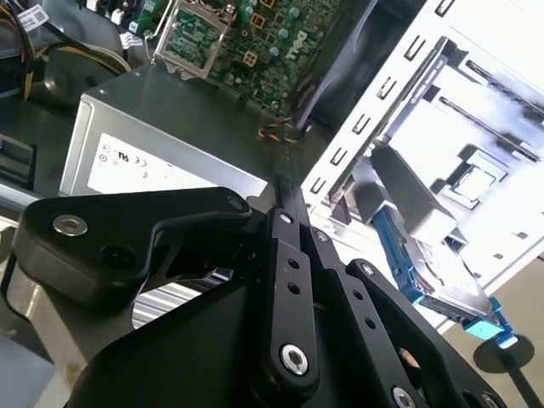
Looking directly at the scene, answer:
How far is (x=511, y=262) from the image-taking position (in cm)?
46.0

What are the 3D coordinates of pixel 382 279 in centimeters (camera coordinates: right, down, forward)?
(3.7, 2.5, 11.1)

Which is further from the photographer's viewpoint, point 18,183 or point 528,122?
point 528,122

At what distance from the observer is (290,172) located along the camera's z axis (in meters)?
0.246

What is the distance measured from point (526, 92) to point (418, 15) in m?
0.256

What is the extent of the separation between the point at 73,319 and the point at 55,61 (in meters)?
0.355

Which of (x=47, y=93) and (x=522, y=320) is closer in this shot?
(x=47, y=93)

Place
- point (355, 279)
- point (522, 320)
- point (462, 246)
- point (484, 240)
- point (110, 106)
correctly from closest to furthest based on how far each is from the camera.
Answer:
point (355, 279) → point (110, 106) → point (462, 246) → point (484, 240) → point (522, 320)

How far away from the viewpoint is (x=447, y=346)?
3.52 inches

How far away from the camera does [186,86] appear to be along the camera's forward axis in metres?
0.291

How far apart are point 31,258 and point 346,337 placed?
69 mm

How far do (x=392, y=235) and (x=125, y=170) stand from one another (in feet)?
0.813

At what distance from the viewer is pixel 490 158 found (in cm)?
36.0

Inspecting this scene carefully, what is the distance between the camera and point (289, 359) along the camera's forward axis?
62 mm

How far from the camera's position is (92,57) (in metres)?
0.316

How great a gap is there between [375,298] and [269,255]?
0.127 ft

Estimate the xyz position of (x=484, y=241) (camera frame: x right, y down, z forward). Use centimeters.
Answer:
(28.4, 5.1, 44.2)

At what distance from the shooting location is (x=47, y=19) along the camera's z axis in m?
0.279

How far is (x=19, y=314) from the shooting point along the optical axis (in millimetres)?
72

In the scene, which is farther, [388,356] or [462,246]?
[462,246]

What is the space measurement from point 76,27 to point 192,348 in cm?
35.6

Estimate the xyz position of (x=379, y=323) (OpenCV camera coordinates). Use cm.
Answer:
(2.7, 3.0, 8.4)

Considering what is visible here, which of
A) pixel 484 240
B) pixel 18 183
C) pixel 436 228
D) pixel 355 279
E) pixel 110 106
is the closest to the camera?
pixel 355 279
